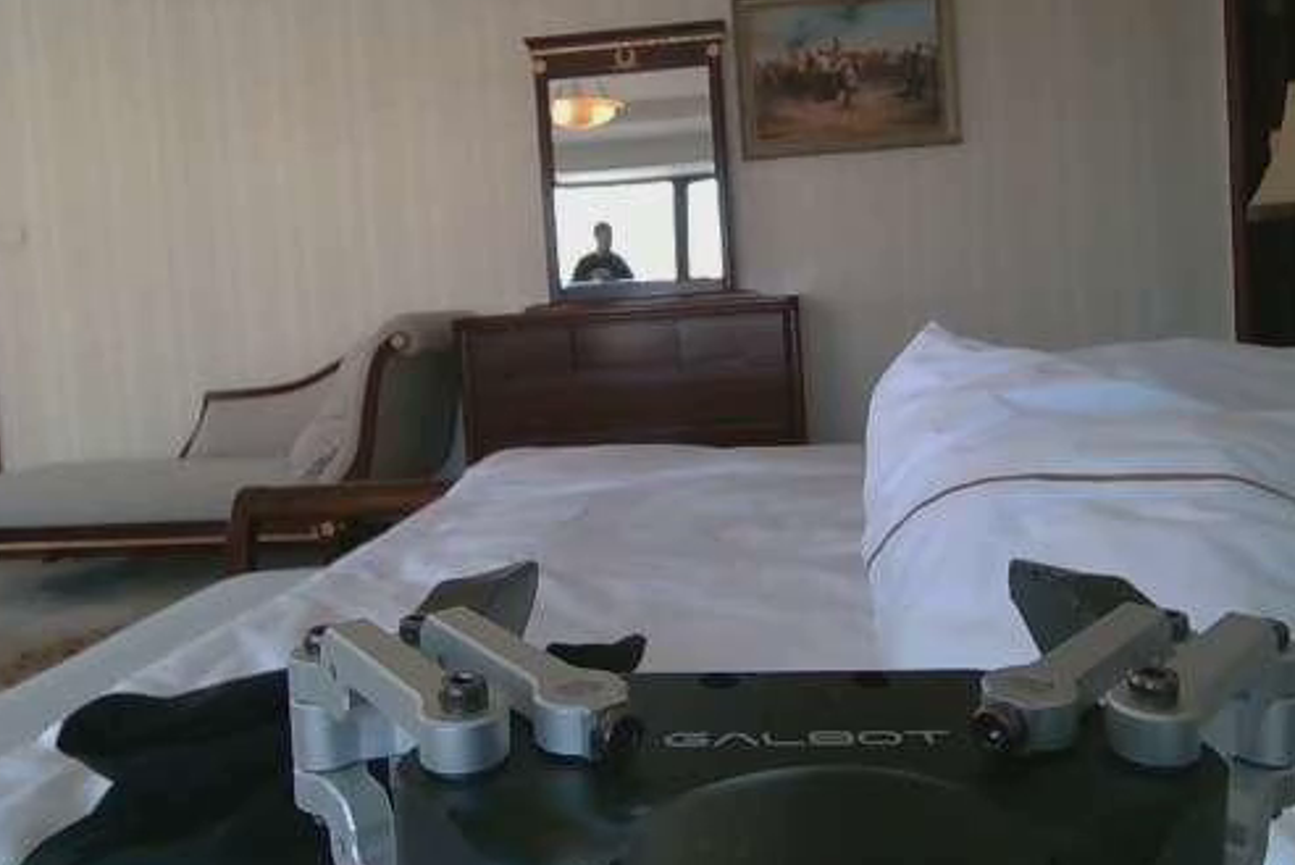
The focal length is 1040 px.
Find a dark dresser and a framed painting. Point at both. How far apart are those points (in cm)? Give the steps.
Dark dresser: pixel (681, 369), depth ≈ 339.2 cm
Framed painting: pixel (847, 67), depth ≈ 374.4 cm
Offset across the image ≈ 123.2 cm
Depth offset = 374.4 − 339.2 = 35.2 cm
Straight-line distance = √(offset across the image² + depth offset²) = √(123.2² + 35.2²) = 128.1 cm
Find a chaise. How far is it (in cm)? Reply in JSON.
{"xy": [342, 443], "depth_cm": 329.8}
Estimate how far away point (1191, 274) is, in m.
3.685
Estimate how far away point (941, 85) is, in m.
3.720
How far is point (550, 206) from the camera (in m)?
3.830
